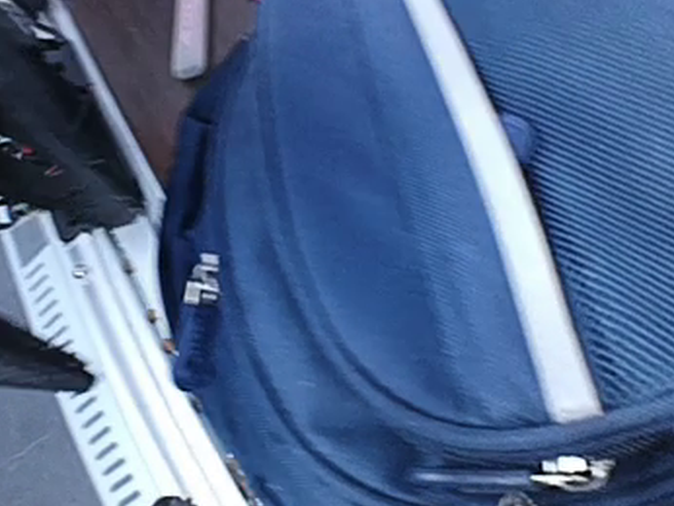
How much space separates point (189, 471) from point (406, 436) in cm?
23.2

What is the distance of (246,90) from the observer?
0.215 m

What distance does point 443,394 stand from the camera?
0.463 ft

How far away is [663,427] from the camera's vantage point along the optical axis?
12.3 cm

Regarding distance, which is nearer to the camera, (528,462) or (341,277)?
(528,462)

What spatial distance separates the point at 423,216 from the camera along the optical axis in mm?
159

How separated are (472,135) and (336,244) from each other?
44 millimetres

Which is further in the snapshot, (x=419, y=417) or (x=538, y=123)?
(x=538, y=123)

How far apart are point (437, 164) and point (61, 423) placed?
0.321 metres

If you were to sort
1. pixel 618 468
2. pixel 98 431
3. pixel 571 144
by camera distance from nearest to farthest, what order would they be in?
1. pixel 618 468
2. pixel 571 144
3. pixel 98 431

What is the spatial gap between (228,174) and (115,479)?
0.767 feet

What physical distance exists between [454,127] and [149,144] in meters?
0.311

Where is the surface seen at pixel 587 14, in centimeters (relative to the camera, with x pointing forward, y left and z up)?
(16.9, -7.1, 6.6)

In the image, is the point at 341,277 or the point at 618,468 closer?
the point at 618,468

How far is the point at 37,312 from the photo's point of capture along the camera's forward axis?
417mm

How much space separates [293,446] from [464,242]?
0.073 metres

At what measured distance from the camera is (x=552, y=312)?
138 mm

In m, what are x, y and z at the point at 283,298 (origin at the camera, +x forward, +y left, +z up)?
(0.178, 0.014, -0.012)

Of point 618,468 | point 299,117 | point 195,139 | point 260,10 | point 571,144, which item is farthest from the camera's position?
point 195,139

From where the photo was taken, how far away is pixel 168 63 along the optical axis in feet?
1.486

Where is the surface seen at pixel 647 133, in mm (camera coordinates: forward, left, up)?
(149, -77, 28)

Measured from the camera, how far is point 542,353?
0.443 feet

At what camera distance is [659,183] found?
14.2 centimetres
